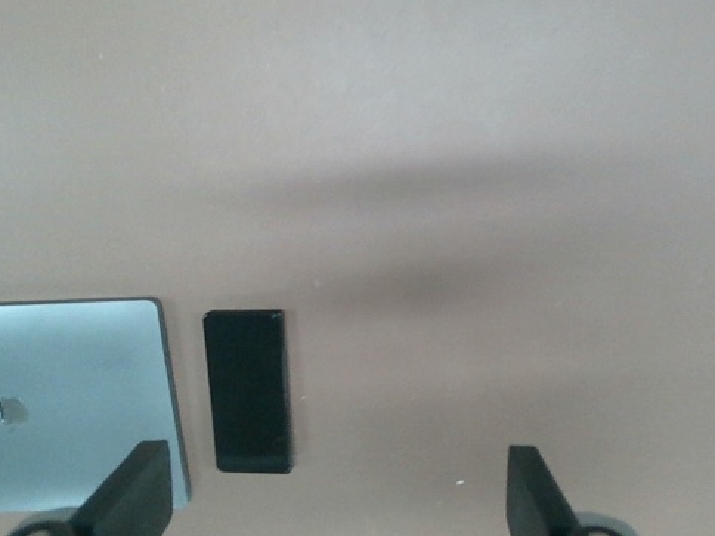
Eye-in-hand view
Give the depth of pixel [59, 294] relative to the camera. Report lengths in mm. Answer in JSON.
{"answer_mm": 533}
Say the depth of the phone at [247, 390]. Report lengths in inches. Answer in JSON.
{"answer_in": 20.9}
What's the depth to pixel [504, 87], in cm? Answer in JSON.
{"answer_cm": 45.2}
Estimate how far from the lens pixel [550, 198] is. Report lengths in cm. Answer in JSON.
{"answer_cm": 47.1}
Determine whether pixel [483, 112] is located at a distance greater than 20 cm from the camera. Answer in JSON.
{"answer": true}
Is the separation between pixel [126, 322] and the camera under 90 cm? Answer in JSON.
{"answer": true}
